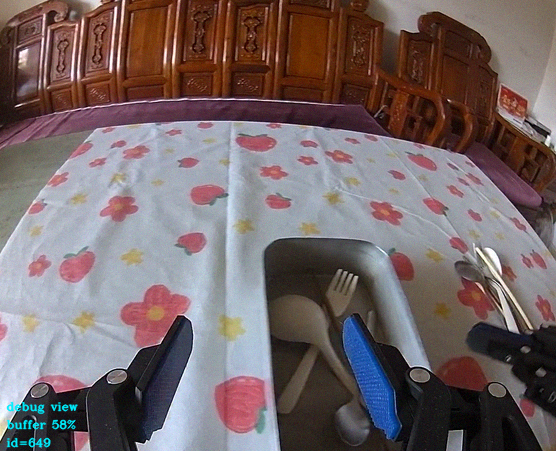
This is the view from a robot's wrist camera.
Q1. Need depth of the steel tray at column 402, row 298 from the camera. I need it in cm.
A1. 22.6 centimeters

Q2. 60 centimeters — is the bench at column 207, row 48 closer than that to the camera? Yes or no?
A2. no

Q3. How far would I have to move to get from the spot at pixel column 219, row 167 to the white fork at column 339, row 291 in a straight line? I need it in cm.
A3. 28.7 centimeters

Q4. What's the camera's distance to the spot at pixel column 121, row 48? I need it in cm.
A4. 96.1 centimeters

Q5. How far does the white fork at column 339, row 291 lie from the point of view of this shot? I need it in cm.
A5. 27.3 centimeters

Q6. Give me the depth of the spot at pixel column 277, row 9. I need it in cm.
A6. 98.4 centimeters

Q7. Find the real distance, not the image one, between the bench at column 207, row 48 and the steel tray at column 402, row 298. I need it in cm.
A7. 122.7 centimeters

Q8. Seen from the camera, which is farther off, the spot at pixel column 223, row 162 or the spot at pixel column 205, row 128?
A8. the spot at pixel column 205, row 128

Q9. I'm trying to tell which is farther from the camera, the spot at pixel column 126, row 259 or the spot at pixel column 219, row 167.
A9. the spot at pixel column 219, row 167

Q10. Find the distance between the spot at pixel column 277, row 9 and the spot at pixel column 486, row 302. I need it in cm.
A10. 127.8 centimeters

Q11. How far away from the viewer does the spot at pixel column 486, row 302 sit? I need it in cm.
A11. 29.9 centimeters

